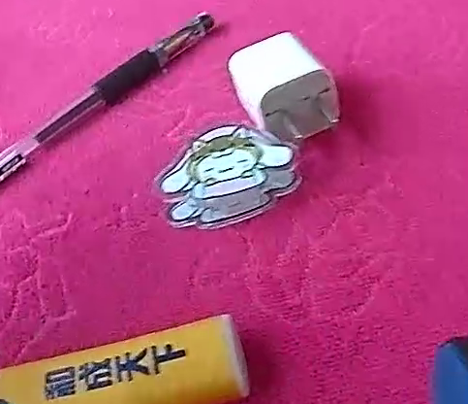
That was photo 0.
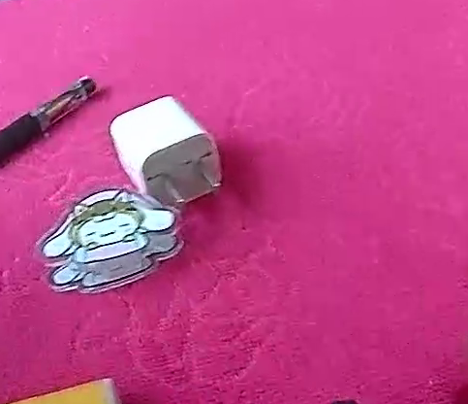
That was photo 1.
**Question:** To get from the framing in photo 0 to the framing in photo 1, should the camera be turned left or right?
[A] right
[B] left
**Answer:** A

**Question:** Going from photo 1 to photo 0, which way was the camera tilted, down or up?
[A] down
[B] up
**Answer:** A

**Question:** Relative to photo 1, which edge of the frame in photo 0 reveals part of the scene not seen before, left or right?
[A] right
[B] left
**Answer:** B

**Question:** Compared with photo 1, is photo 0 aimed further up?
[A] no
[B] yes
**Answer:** A

